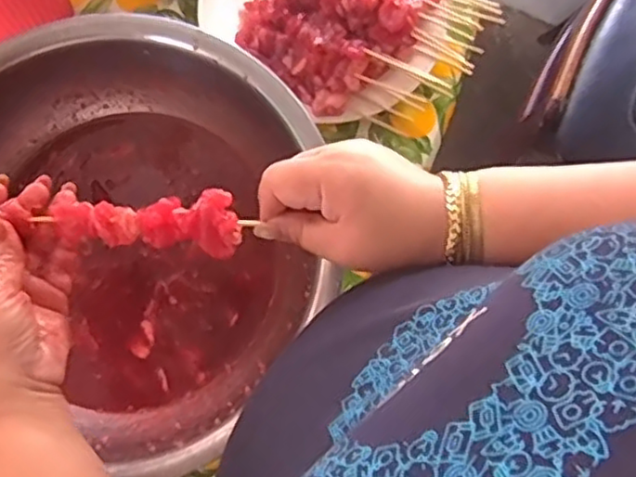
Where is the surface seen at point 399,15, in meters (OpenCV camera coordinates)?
(0.074, -0.204, 0.612)

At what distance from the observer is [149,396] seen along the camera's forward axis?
591mm

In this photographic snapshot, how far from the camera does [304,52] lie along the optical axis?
0.63 m

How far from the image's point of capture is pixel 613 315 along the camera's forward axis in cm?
24.2

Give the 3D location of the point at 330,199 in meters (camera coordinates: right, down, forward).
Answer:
(0.007, -0.024, 0.408)

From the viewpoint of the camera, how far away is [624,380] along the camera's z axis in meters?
0.22

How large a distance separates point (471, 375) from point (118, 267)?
426 millimetres

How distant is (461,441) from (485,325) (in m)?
0.05

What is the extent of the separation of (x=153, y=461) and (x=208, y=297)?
16.3 cm

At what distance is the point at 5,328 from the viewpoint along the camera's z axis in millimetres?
397

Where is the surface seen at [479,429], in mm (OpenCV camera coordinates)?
(53, 63, 236)

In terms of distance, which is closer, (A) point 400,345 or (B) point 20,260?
(A) point 400,345

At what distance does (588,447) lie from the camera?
21.4 cm

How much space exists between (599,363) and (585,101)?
85.0 centimetres

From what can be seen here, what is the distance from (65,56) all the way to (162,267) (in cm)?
20.9

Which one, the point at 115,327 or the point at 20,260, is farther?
the point at 115,327

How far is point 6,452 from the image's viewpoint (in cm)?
37.1

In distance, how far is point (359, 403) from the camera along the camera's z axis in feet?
1.10

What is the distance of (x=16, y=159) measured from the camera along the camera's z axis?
62.0cm

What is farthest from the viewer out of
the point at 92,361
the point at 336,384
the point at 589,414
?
the point at 92,361

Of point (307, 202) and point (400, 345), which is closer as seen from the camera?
point (400, 345)

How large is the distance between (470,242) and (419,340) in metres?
0.09

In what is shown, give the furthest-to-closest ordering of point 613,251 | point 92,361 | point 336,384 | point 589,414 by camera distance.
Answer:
point 92,361 > point 336,384 > point 613,251 > point 589,414
